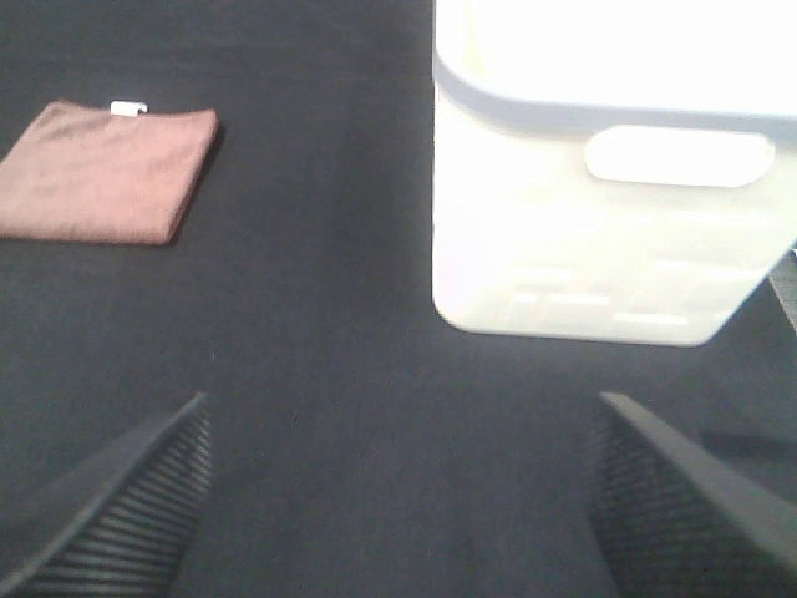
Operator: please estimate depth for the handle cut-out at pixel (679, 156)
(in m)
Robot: 0.320
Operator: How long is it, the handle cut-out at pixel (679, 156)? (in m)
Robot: 0.097
